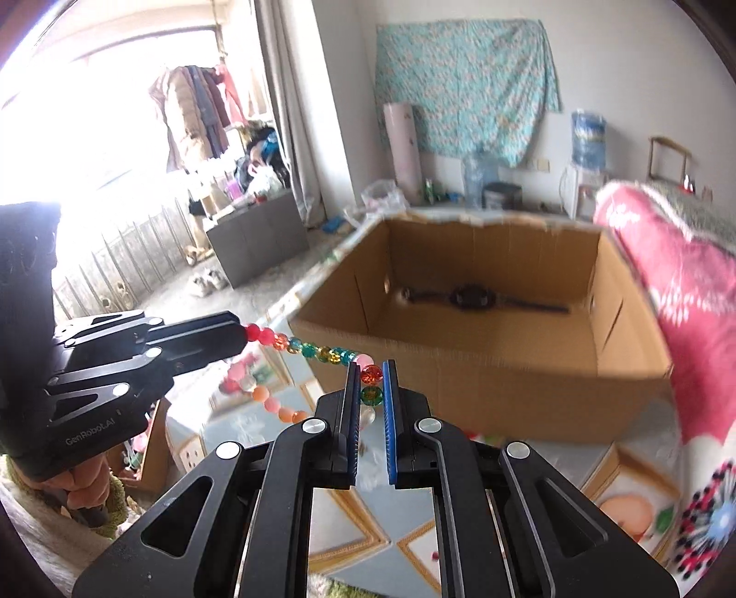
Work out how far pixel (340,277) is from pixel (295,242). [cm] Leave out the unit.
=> 149.0
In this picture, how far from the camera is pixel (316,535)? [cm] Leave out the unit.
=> 19.0
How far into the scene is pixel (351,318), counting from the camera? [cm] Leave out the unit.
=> 35.0
